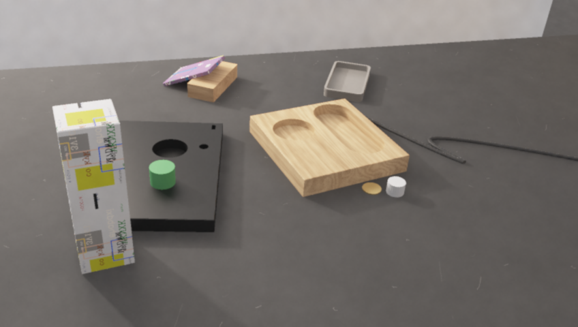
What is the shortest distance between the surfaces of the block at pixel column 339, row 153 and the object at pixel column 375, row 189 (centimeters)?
0.5 cm.

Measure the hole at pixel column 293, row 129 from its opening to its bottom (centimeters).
0.9 cm.

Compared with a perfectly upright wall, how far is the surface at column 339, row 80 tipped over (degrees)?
90°.

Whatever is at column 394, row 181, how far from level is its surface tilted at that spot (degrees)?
1°.

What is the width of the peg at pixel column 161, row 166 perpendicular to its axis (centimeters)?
2.6 cm.

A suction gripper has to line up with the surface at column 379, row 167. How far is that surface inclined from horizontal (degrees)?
90°.

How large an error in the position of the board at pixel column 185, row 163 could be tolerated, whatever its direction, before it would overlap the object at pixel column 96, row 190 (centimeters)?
0.5 cm.

